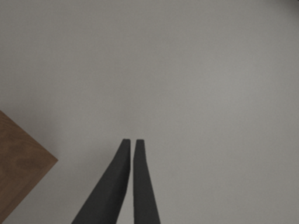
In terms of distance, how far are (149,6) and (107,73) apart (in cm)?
6.1

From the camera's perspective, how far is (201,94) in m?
0.147

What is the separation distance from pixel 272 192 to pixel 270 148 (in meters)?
0.033

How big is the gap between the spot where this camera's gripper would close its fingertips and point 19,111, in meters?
0.089

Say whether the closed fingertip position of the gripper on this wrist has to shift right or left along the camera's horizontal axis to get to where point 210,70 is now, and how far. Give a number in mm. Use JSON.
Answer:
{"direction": "right", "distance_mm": 57}

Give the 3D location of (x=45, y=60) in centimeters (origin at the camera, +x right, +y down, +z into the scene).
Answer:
(-7.5, -3.7, 14.1)

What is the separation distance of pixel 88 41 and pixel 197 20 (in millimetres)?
85

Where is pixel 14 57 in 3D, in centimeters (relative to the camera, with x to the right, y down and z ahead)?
(-9.7, -3.9, 13.9)

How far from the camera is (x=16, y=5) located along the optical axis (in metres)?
0.141

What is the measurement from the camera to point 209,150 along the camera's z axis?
145 millimetres

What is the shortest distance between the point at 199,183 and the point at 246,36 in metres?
0.119

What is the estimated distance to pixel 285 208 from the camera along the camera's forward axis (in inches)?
5.79

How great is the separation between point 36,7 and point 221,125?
0.530 feet

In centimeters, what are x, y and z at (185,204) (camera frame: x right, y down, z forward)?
(2.6, 6.8, 14.2)

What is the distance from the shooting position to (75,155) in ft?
0.455

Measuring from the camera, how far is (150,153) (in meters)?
0.142

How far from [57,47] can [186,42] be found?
0.314 feet

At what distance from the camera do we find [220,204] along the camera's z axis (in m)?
0.144

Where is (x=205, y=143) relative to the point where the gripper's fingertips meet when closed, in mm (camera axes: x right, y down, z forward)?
(51, -3, 26)

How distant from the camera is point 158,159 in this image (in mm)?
143

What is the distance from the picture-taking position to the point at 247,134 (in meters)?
0.148
